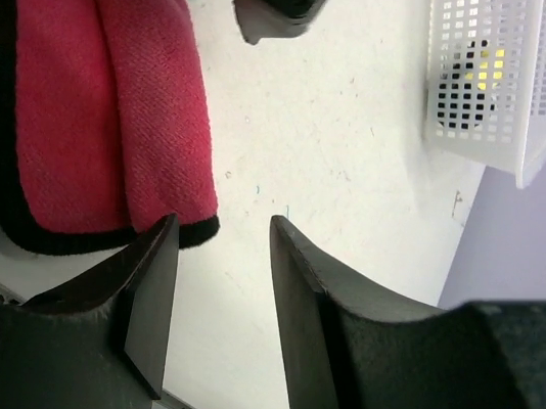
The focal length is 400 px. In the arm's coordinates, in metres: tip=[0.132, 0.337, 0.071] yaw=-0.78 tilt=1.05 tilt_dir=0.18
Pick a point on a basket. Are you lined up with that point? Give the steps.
Basket: at (488, 14)
Going straight down, the gripper lands at: (194, 219)
Offset right in the picture ≈ 0.359 m
Offset up in the picture ≈ 0.155 m
Picture right, in the arm's axes = (cos(yaw), sin(yaw)) = (cos(-0.78), sin(-0.78)) = (0.711, -0.703)
Picture up, in the arm's axes = (-sin(yaw), cos(yaw)) = (0.703, 0.711)
Move = offset right × picture right + offset up × picture up = 0.359 × (0.711, -0.703) + 0.155 × (0.703, 0.711) = (0.364, -0.142) m
Target = tip + move = (0.132, 0.337) + (0.364, -0.142) = (0.496, 0.195) m
Length of the move = √(0.364² + (-0.142)²) = 0.391 m
Lined up (within 0.02 m)? 0.391 ≥ 0.02, so no
